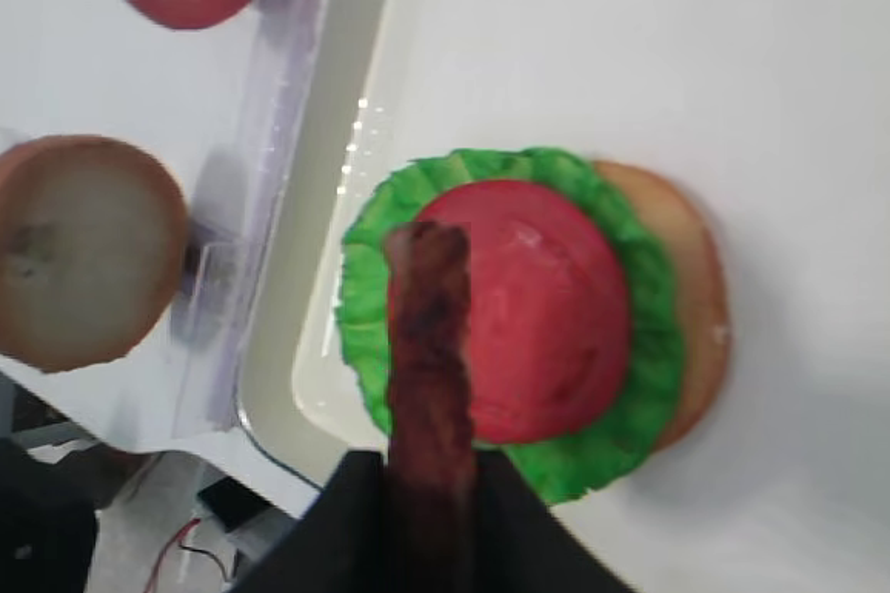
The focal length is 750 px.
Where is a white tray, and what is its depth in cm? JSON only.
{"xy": [766, 530], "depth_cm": 23.5}
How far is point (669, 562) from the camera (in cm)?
25.0
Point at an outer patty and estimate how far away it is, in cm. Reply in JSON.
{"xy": [662, 208], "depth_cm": 22.2}
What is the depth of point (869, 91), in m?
0.209
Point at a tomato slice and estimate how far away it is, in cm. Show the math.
Location: (550, 314)
Endpoints: (502, 181), (571, 432)
Span in pixels = √((571 − 502)² + (432 − 181)²) = 260 px
Physical span ≈ 7.9 cm
Depth = focal length × physical span / span in pixels = 750 × 7.9 / 260 = 22.8 cm
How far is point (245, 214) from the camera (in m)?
0.320
